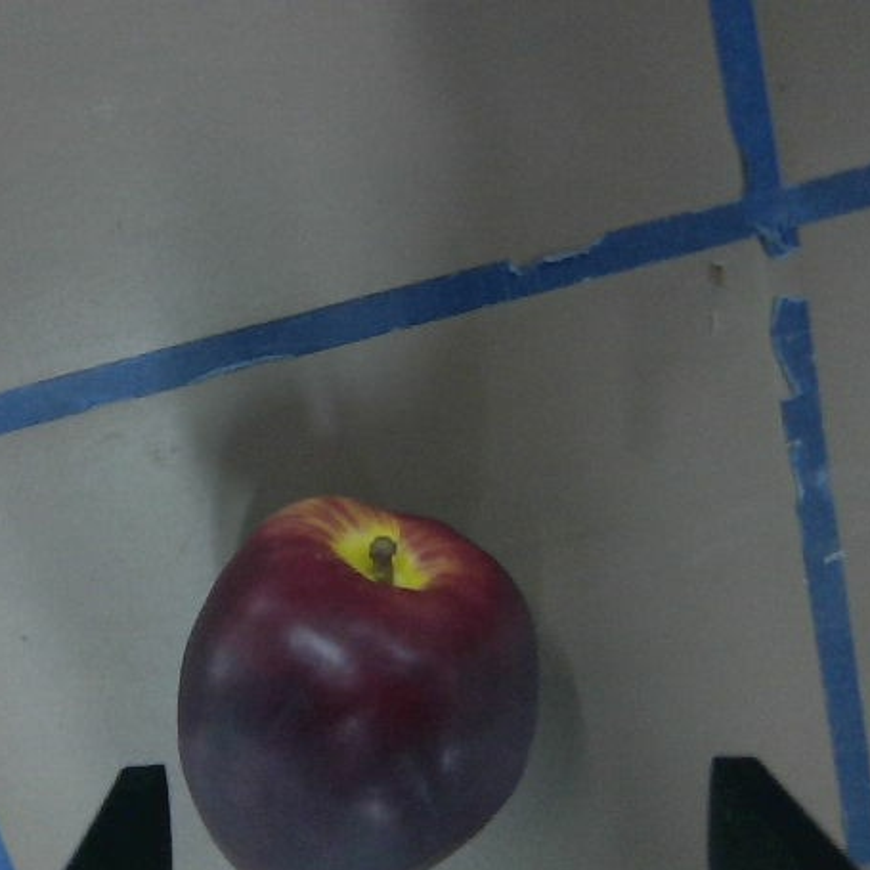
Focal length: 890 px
(1) I want to know the distance between the gripper fingertips and the maroon apple. Report lengths in cm. Round it.
Solution: 2 centimeters
